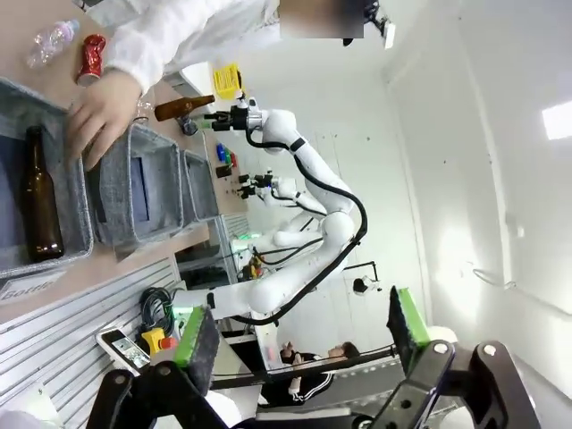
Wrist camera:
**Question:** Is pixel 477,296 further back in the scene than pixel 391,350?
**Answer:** Yes.

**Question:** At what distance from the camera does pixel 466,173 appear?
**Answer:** 7.6 ft from the camera.

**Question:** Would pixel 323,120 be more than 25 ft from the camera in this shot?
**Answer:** No.

